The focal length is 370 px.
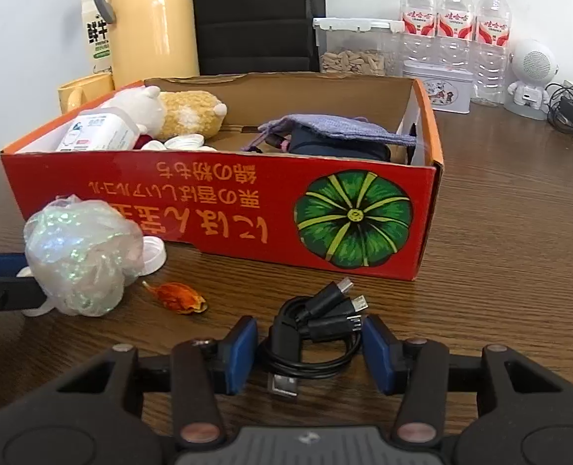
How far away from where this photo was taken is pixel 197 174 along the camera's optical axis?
18.9cm

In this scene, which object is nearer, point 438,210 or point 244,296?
point 244,296

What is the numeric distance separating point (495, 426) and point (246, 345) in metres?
0.082

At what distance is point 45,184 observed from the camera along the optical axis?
9.15 inches

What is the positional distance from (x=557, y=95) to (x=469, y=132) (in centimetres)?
25.9

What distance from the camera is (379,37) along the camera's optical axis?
1.481ft

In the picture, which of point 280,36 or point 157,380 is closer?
point 157,380

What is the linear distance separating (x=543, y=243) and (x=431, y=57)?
0.412 metres

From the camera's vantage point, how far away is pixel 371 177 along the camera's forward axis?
16.5 centimetres

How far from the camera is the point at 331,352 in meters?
0.148

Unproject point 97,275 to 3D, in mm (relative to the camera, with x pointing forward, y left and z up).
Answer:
(168, 95, -21)

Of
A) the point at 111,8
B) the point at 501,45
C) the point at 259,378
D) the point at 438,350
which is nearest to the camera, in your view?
the point at 438,350

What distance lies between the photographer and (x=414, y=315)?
177 mm

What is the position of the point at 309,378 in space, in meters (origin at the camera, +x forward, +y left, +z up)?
(0.140, -0.009, -0.059)

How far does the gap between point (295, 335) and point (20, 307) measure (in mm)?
153

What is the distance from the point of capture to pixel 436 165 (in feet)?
0.522

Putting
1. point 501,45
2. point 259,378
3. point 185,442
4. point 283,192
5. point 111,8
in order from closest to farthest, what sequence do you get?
1. point 185,442
2. point 259,378
3. point 283,192
4. point 111,8
5. point 501,45

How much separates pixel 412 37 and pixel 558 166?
31.4 centimetres

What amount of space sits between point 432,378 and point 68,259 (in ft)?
0.547

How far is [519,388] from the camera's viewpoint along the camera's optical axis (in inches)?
2.78

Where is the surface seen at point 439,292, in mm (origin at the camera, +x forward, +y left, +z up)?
(189, -84, -33)

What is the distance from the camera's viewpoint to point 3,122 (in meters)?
1.013

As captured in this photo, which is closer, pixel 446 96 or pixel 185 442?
pixel 185 442
